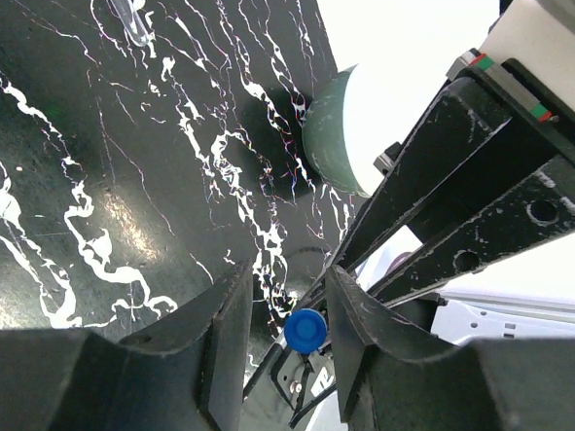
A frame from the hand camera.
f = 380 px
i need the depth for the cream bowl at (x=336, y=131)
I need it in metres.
0.397 metres
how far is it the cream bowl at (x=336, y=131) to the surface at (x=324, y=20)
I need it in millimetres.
192 millimetres
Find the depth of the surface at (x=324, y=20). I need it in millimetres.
494 millimetres
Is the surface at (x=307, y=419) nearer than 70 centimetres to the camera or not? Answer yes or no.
yes
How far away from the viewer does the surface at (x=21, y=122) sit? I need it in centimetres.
22.5 centimetres
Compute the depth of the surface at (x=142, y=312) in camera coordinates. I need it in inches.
11.2 inches
